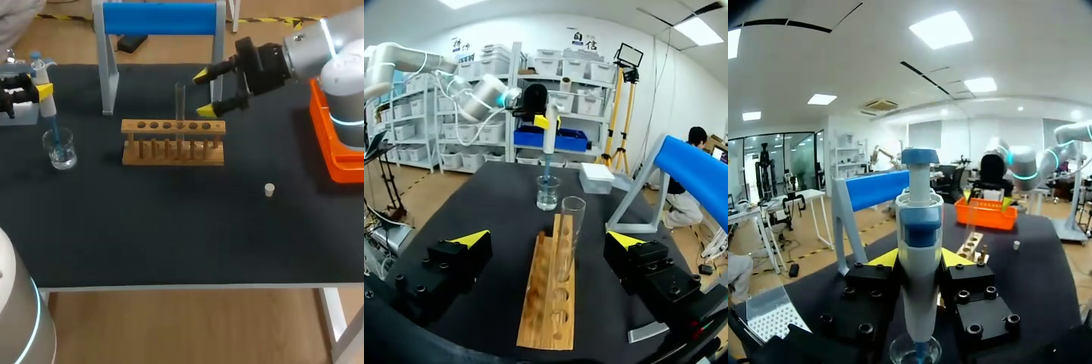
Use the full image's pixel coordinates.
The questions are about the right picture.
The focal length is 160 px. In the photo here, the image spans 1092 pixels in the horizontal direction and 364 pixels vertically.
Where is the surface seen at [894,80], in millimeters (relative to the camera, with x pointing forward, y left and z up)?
(2727, 329, 2004)

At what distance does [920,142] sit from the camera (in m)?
6.417

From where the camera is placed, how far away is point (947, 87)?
300.2 cm

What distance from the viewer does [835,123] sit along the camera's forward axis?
445.6cm

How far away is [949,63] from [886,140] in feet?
14.234

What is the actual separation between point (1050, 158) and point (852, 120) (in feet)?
17.874

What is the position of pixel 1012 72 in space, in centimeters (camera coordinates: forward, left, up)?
(188.3, -173.6, 194.8)

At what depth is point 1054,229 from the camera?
501 mm

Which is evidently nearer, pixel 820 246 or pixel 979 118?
pixel 820 246

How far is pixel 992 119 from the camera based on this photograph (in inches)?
180.17

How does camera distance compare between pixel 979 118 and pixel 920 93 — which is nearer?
pixel 920 93

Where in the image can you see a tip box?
(773,320)

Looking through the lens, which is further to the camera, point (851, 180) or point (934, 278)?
point (851, 180)

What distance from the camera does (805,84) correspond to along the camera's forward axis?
7.173ft

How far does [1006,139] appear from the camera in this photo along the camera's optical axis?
4.398 metres

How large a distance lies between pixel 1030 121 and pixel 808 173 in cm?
778.2

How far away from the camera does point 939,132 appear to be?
19.062ft

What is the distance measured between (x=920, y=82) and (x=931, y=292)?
11.399ft
